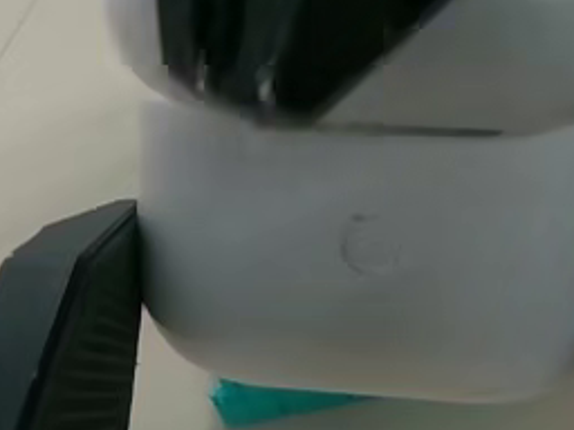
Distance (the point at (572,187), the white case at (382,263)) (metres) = 0.02
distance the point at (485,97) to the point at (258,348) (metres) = 0.03
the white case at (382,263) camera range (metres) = 0.08
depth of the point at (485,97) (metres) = 0.07
